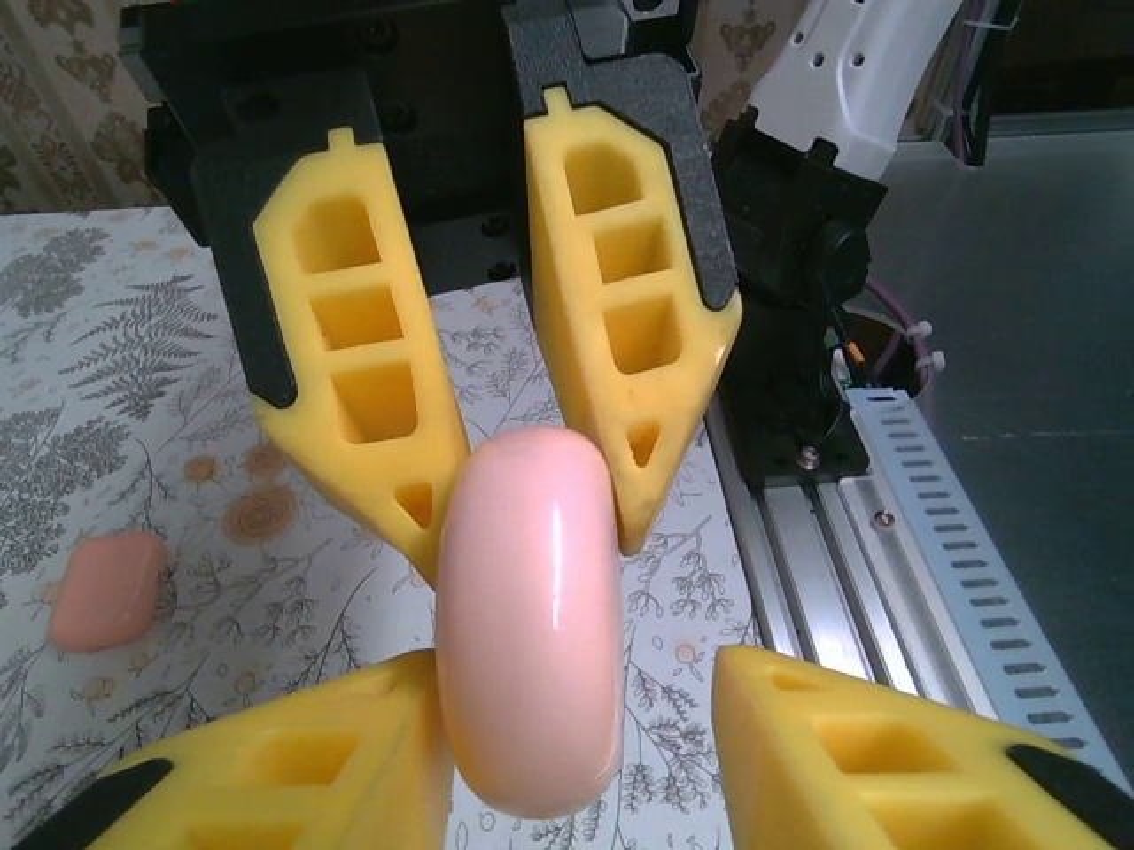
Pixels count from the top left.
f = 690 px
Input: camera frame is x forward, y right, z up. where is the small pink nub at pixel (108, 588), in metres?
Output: (0.327, -0.222, -0.078)
